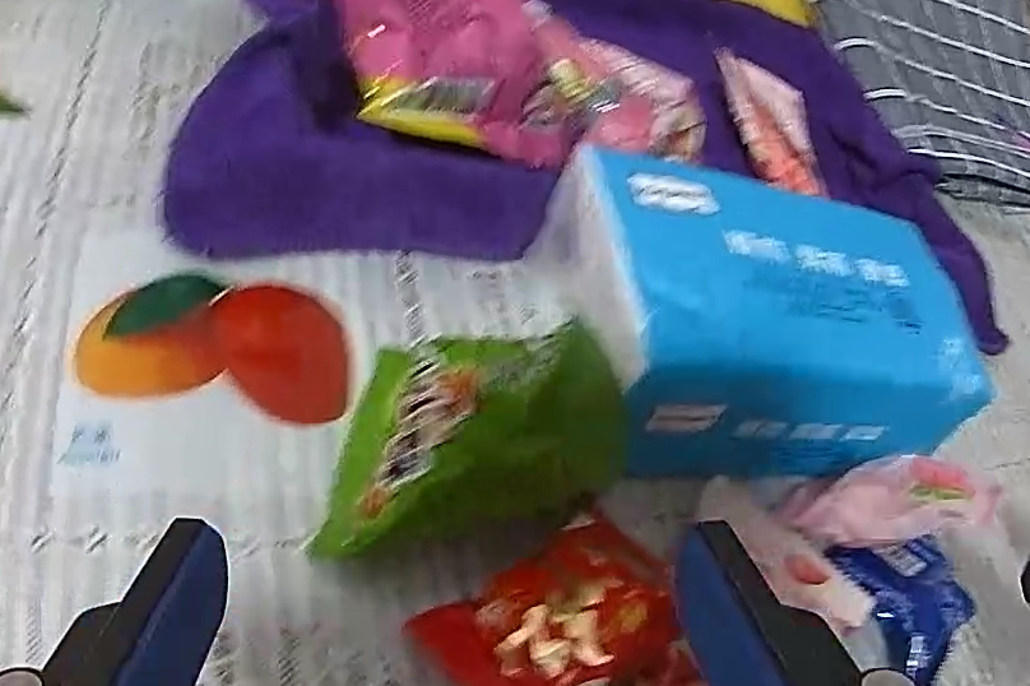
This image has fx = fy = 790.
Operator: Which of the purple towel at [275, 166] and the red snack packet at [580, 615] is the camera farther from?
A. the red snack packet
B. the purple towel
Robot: B. the purple towel
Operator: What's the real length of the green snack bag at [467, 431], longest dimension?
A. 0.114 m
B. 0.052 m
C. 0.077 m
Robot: C. 0.077 m
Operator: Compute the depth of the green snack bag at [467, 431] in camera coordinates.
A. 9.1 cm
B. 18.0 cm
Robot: B. 18.0 cm
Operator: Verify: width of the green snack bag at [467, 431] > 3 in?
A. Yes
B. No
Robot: B. No
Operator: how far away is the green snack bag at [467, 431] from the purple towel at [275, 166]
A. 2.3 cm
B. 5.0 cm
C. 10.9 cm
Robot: C. 10.9 cm
